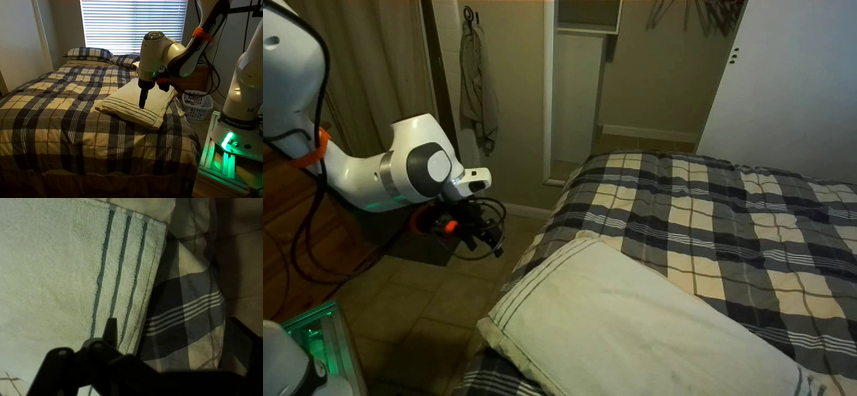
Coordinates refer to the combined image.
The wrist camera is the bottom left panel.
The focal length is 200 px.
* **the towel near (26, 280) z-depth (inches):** 12.3
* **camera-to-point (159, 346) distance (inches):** 15.7
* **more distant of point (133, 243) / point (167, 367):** point (167, 367)
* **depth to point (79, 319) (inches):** 12.6
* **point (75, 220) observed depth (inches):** 10.9
